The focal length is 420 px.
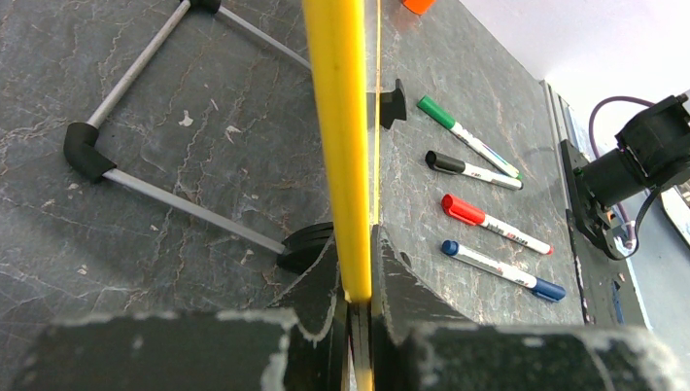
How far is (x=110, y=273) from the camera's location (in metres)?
0.16

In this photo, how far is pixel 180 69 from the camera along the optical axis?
23.1 cm

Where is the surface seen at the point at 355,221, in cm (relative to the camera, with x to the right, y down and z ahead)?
(0.2, 0.4, 6.9)

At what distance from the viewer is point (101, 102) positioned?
0.19 m

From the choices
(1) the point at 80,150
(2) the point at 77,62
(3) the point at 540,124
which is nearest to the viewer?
(1) the point at 80,150

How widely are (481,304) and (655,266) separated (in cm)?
46.5

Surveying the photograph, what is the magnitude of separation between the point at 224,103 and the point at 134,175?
0.07 m

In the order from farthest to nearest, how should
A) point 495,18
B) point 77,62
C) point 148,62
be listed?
1. point 495,18
2. point 148,62
3. point 77,62

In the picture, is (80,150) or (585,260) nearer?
(80,150)

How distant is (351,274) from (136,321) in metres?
0.05

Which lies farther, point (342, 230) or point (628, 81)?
point (628, 81)

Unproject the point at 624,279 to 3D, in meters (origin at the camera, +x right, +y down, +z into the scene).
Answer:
(0.330, 0.099, 0.479)

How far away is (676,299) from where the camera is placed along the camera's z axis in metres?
0.57

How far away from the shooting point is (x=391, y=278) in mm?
97

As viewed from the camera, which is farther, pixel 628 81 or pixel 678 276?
pixel 628 81

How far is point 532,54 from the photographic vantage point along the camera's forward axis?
2.454ft

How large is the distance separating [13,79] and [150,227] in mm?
81

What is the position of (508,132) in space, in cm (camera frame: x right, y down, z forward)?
(20.0, -7.7, 50.1)

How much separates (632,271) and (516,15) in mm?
463

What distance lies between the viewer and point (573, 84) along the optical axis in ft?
2.51

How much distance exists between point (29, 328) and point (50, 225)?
0.04 metres

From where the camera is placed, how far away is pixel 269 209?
0.22 m

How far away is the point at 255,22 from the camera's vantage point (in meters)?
0.29
